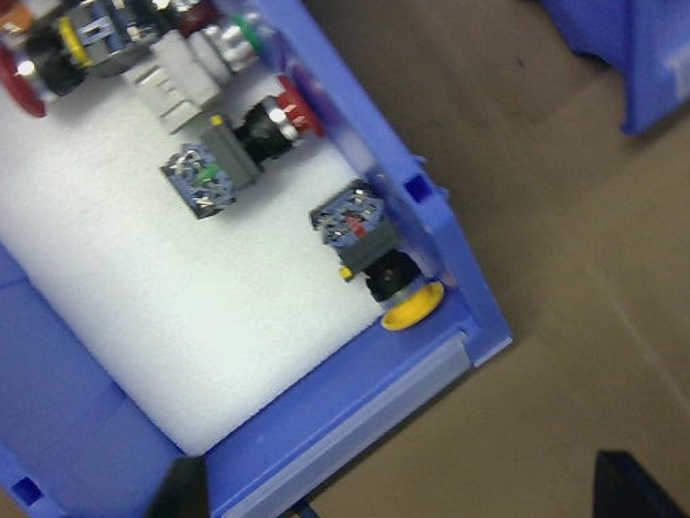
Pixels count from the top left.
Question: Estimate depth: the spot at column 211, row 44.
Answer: 0.306 meters.

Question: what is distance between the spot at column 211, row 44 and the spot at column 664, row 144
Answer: 0.273 meters.

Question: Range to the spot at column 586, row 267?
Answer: 0.389 meters.

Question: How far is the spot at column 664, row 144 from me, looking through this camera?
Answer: 0.381 meters.

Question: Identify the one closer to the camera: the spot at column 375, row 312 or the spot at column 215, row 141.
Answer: The spot at column 215, row 141.

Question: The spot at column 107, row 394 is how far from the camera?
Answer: 0.344 meters.

